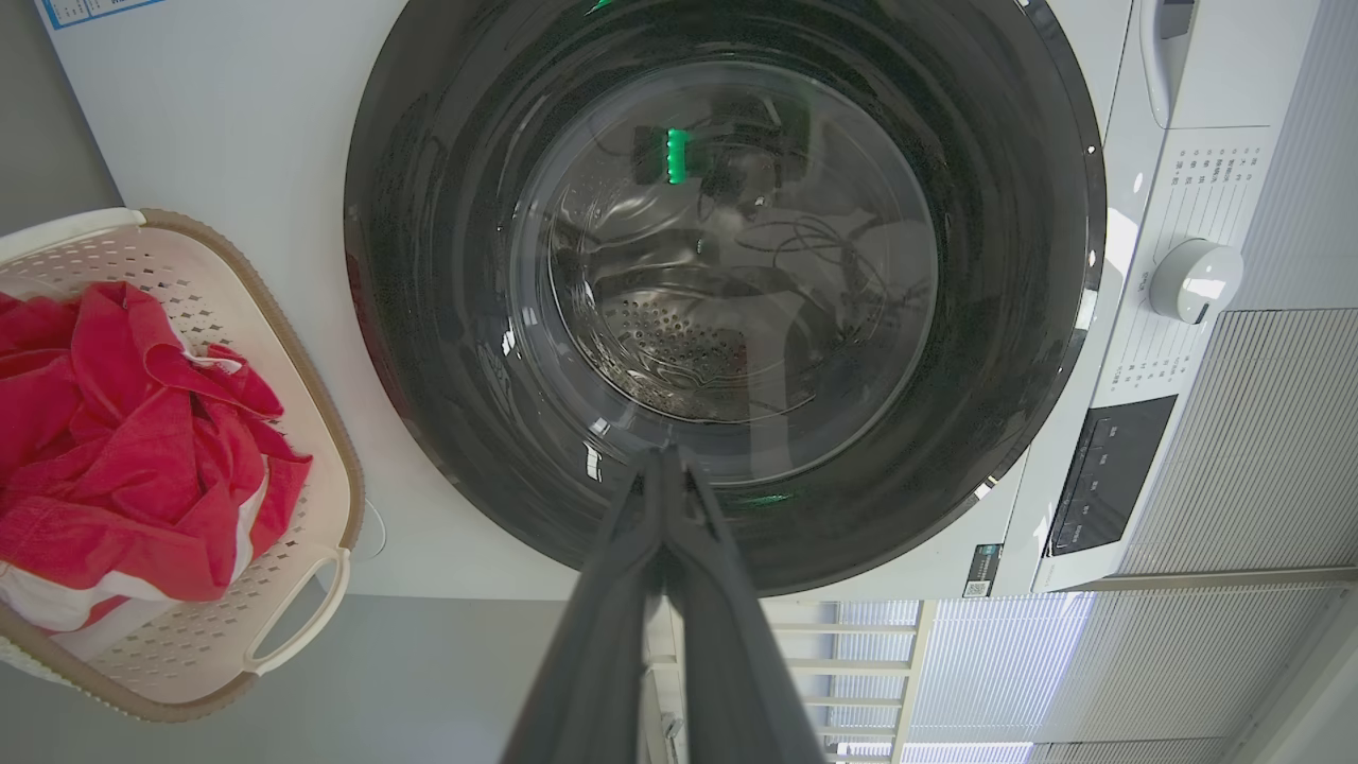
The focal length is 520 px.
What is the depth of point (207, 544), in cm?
28.9
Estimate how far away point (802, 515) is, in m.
0.377
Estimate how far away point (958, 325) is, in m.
0.318
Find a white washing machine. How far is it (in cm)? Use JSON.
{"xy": [978, 120], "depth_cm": 26.4}
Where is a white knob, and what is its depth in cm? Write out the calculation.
Position in the image: (1195, 282)
Edge pixels: (1157, 269), (1236, 292)
Size in the image = sqrt((1236 - 1157)^2 + (292 - 269)^2) = 82 px
Actual size ≈ 4.8 cm
Distance = focal length * actual size / size in the image = 520 * 4.8 / 82 = 30.4 cm
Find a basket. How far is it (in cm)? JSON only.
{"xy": [181, 666], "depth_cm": 31.0}
